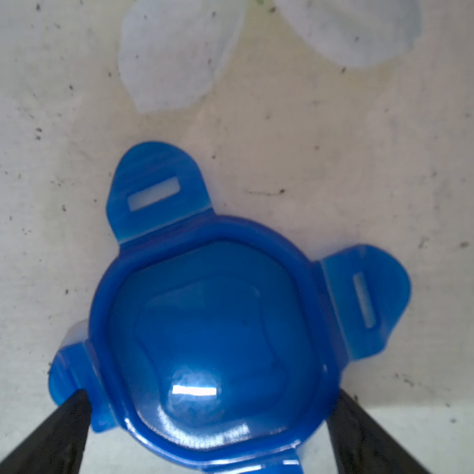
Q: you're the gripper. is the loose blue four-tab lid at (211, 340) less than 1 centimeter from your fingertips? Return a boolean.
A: false
